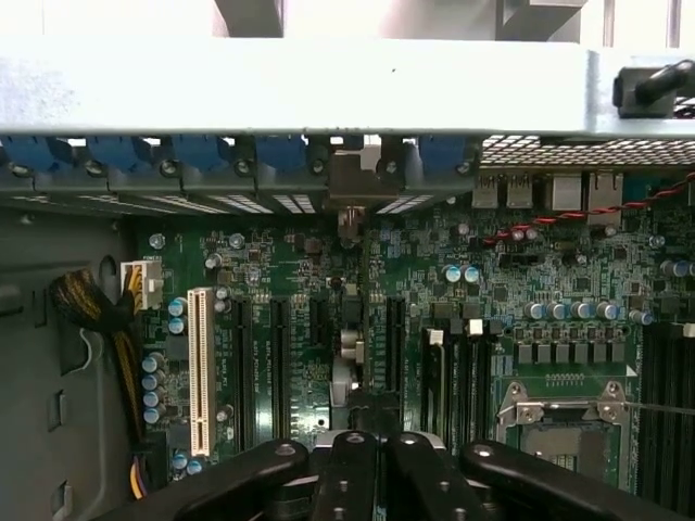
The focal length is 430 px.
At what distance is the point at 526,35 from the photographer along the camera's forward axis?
0.764 feet

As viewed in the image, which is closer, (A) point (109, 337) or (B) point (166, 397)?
(A) point (109, 337)

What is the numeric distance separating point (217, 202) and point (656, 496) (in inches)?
11.16

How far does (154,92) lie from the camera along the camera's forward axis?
0.076 m

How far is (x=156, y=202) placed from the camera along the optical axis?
0.151 metres

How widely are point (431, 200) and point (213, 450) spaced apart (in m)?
0.179

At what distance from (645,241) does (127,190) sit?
0.254 m

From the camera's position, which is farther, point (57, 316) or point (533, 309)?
point (533, 309)

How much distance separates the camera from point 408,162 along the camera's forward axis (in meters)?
0.119

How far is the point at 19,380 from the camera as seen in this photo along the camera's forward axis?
149 mm

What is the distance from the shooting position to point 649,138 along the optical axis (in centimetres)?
8.3

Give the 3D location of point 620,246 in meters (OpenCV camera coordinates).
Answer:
(0.151, -0.010, 0.234)

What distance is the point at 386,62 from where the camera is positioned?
77 millimetres

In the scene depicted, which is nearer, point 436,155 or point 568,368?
point 436,155

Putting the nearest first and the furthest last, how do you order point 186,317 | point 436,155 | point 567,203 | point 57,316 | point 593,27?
point 436,155
point 57,316
point 567,203
point 186,317
point 593,27

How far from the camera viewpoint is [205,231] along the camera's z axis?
0.741ft

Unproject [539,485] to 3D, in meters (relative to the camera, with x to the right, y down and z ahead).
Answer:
(0.040, 0.045, 0.087)

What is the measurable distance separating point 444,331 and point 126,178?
16.5cm

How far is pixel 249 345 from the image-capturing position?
8.98 inches

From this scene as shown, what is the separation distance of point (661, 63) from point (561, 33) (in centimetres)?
20.0

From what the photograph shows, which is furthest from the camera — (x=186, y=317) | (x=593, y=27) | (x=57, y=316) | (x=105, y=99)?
(x=593, y=27)

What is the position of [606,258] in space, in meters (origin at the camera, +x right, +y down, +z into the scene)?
(0.143, -0.004, 0.234)

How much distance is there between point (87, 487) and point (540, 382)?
0.231 meters
